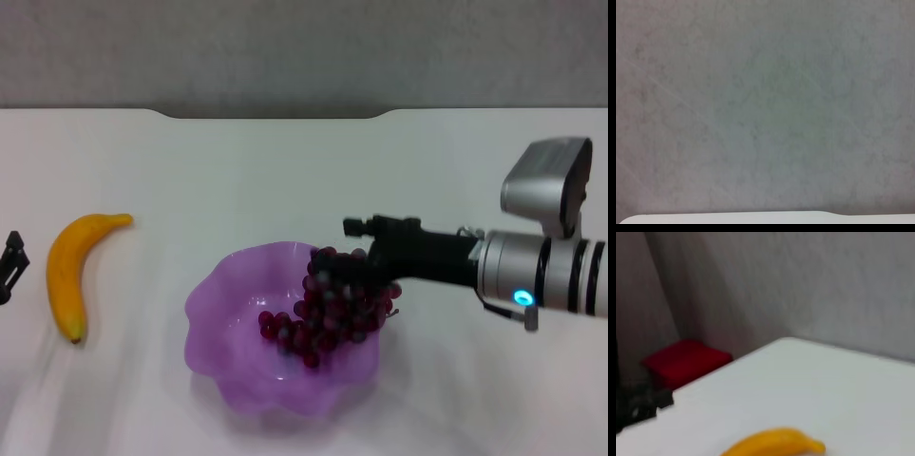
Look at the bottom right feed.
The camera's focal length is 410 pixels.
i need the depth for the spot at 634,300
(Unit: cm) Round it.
145 centimeters
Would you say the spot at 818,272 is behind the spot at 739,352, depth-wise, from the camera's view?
no
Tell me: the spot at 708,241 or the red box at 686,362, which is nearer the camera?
the spot at 708,241
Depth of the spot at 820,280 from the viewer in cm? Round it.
79 centimeters
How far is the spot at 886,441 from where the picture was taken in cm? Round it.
51 centimeters
